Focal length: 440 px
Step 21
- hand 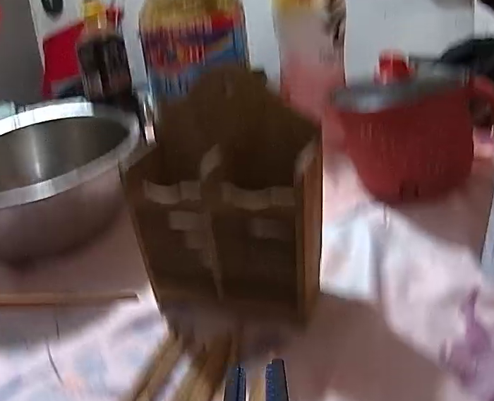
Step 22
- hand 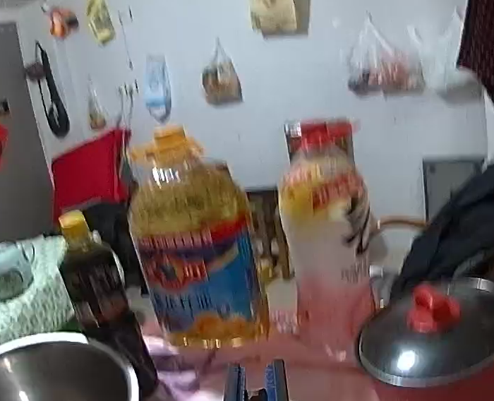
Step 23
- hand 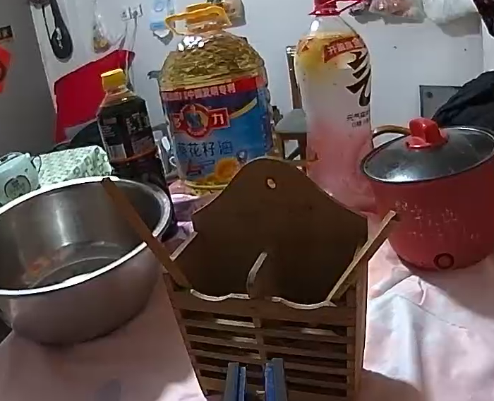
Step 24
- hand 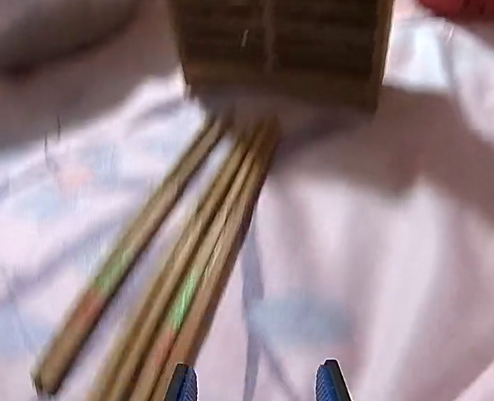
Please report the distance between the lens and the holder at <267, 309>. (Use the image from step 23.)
29.8 centimetres

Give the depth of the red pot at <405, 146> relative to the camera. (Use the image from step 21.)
43.8 centimetres

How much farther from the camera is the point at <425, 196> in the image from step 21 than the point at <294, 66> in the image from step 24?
19.0 centimetres

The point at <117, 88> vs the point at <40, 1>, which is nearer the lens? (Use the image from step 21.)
the point at <117, 88>

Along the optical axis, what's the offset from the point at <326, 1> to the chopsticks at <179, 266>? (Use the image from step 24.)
-3.2 centimetres

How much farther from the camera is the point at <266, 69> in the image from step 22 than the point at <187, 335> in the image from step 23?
213.2 centimetres

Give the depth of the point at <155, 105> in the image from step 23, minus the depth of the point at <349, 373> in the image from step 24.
283.5 centimetres

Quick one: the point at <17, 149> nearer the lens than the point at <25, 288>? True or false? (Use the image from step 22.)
false

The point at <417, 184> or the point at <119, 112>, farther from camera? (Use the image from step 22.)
the point at <119, 112>

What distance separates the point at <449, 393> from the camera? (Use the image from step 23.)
31.9 centimetres

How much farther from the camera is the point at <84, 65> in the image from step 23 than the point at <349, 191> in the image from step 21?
233.6 centimetres

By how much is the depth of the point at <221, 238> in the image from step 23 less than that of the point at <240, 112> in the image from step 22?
225.9 centimetres

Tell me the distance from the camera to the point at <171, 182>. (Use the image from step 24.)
24.7 centimetres

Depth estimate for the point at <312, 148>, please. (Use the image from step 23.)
61.8 centimetres

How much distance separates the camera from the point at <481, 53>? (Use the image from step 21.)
89.5 centimetres

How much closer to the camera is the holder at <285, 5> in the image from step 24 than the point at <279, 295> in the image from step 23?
10.0 centimetres

